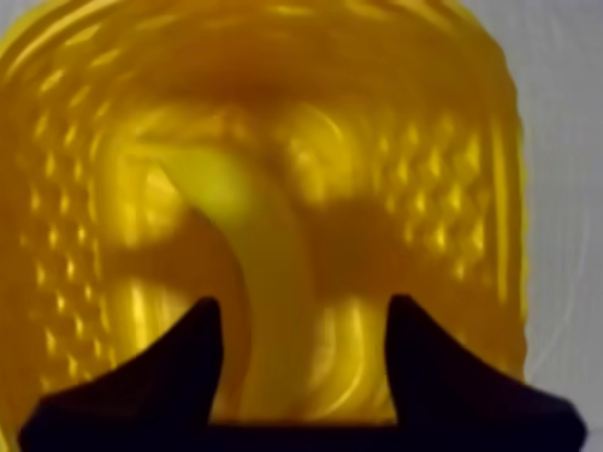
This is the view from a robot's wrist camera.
Can you tell if the point at (508, 334) is more than 11 centimetres away from the camera? (yes/no)
=> Yes.
How much distance lies between the point at (569, 77) and the point at (563, 255), point to point (cm)?
=> 11.3 centimetres.
Please tell me the depth of the point at (569, 77) as seen from the camera. I need it in cm.
=> 24.9 centimetres.
Can you tell if the point at (574, 346) is more than 50 centimetres away from the camera? (yes/no)
=> No.
Check: the point at (597, 308) nearer than 43 centimetres to camera? (yes/no)
=> Yes.
What is the distance between the point at (496, 77) and the point at (543, 173), measured point to point (cm)?
=> 6.3 centimetres.
I'd like the distance from the camera to the point at (496, 77). I need it in cm.
=> 24.2 centimetres.
Let me know the depth of the point at (563, 255). I need it in cm.
=> 25.4 centimetres.
